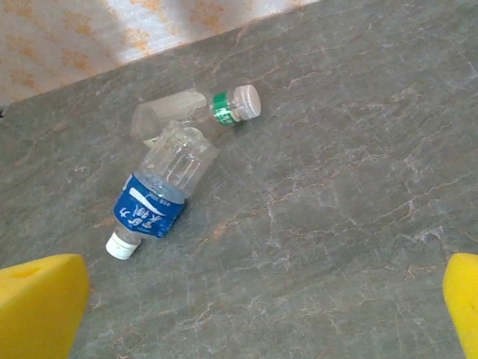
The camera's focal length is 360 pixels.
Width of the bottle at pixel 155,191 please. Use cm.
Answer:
Looks like 6.6 centimetres.
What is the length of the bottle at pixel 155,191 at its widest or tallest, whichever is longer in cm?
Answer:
It measures roughly 16.5 centimetres.
